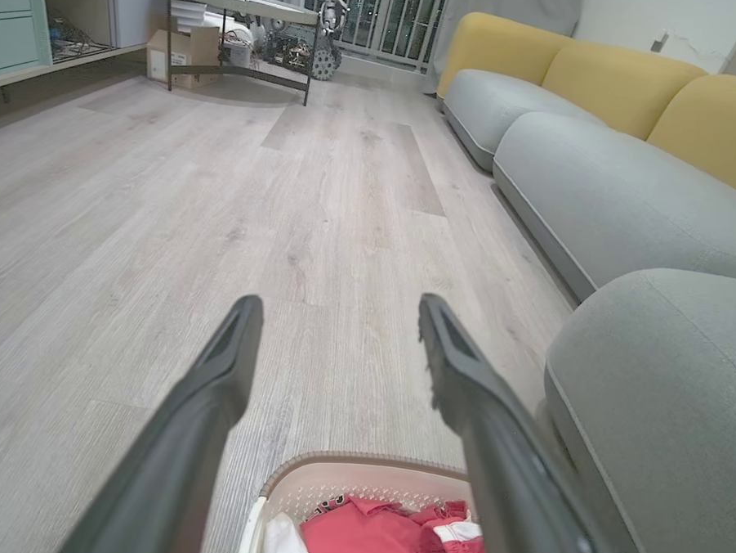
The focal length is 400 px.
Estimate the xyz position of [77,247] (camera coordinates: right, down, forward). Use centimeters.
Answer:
(-66.2, -6.6, 86.7)

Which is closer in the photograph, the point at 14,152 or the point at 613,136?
the point at 14,152

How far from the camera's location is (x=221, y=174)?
132.3 centimetres

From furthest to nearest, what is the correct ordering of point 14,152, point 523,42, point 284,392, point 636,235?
point 523,42, point 14,152, point 636,235, point 284,392

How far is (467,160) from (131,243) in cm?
173.0

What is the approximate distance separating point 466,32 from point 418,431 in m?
2.937

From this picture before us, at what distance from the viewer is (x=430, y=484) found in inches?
19.39

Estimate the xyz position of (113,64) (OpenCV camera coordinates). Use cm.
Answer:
(-146.1, -121.6, 213.0)

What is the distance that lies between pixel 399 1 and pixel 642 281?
3873mm

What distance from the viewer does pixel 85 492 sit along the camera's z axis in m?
0.499

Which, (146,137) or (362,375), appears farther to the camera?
(146,137)

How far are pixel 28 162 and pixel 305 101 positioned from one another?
153.0cm

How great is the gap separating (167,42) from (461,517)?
2.377m

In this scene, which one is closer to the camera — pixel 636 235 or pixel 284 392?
pixel 284 392

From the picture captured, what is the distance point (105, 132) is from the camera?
1381 mm

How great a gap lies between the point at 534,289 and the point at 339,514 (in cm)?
92.1

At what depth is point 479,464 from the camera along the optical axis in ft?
0.242

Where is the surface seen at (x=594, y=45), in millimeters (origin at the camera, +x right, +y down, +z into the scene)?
(1401, -1431, 2413)

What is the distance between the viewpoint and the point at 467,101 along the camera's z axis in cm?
232.8

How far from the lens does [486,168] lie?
1990mm

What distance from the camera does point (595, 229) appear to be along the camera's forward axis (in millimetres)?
1082

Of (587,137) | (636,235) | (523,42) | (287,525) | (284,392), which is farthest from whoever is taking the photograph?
(523,42)

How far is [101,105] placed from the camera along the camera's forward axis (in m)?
1.578
